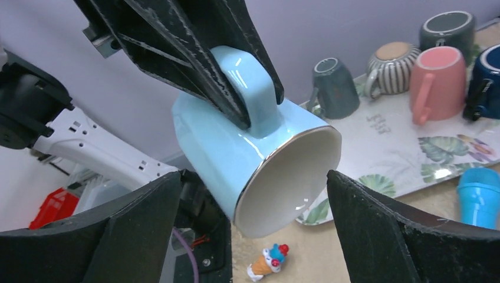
**Does the right side of the frame lie nearer to the grey mug seen at x=334, y=91 than the left side does?**
yes

**Suppose each object is pasted where the other one was. Is the pink mug seen at x=438, y=79 now to the left or right of the light blue mug seen at x=263, y=165?**
left

**Is a small rightward camera yaw a good way to centre the pink mug seen at x=438, y=79?**
yes

**If I add a logo on one half, which half keeps it off the grey mug seen at x=334, y=91, right or left?**
left

